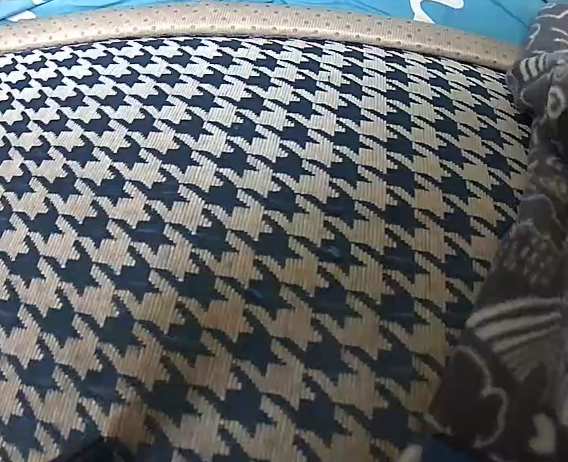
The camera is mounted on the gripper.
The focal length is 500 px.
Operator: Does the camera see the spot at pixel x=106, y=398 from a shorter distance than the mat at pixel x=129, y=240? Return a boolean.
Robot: true
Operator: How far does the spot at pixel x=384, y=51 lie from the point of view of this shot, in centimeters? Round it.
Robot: roughly 30 centimeters
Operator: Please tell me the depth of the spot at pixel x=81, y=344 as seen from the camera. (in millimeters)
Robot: roughly 164 millimeters
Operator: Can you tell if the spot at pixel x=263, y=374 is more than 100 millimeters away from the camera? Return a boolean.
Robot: true
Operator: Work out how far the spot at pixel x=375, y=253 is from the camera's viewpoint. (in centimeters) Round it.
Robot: roughly 19 centimeters
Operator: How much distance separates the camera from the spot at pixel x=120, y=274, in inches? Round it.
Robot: roughly 7 inches
